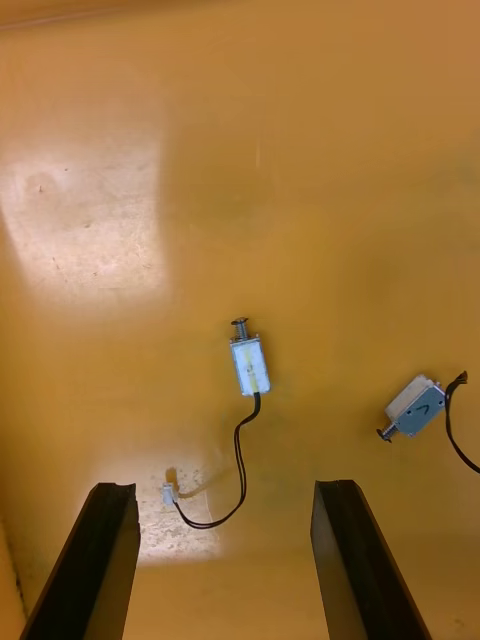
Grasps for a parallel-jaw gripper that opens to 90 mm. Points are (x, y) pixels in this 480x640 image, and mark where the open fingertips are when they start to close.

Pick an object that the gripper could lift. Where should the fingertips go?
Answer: [[204, 361], [292, 342]]

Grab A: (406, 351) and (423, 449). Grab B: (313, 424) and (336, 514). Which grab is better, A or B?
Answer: A

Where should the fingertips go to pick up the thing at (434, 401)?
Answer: [[373, 381], [437, 433]]

